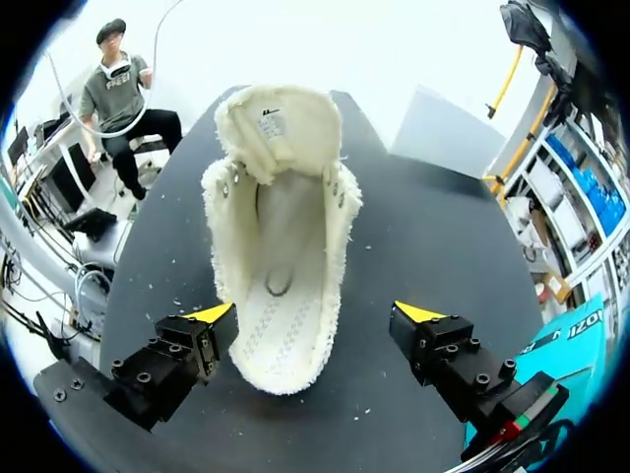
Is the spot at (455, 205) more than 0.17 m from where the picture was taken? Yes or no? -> Yes.
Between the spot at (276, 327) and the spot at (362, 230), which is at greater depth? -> spot at (362, 230)
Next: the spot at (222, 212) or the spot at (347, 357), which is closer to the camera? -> spot at (222, 212)
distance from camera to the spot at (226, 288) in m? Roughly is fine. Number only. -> 0.13
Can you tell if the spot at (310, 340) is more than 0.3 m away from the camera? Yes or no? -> No.
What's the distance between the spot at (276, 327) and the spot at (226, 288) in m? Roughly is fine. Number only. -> 0.05
